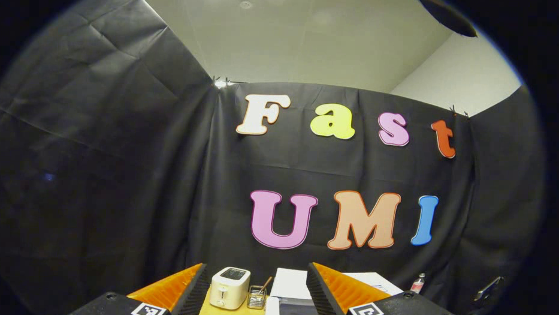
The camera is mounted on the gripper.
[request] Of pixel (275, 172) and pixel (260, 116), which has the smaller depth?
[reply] pixel (275, 172)
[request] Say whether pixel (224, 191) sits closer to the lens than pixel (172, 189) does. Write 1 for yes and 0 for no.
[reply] 0
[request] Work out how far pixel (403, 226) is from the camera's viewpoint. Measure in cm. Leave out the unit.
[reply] 73.3
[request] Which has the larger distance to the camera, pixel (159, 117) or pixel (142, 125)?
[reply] pixel (159, 117)
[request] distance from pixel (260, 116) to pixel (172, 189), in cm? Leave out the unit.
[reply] 63.5
